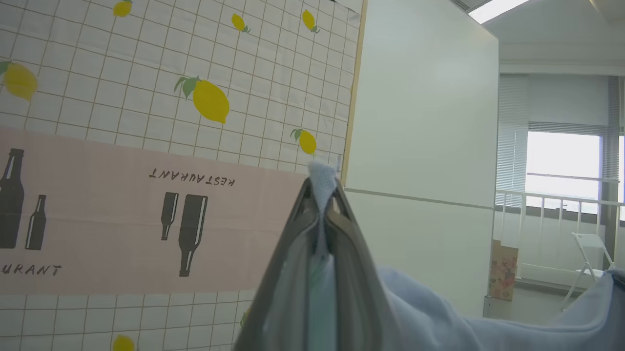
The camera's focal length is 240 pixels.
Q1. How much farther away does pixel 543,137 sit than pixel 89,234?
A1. 256.2 cm

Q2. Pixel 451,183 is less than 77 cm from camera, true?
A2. no

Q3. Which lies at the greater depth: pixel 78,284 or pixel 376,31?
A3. pixel 376,31

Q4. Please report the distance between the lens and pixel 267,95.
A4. 61.7 cm

